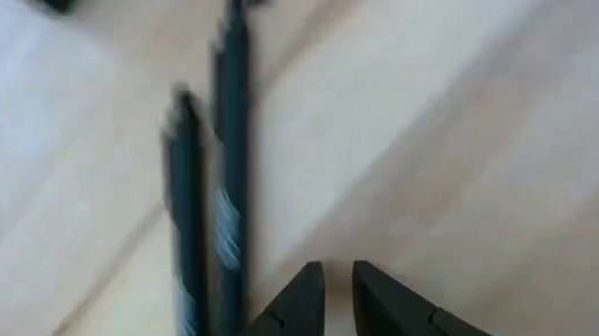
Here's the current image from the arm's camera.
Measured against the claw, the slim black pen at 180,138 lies left.
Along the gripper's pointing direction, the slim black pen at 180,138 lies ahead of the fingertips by 7 millimeters.
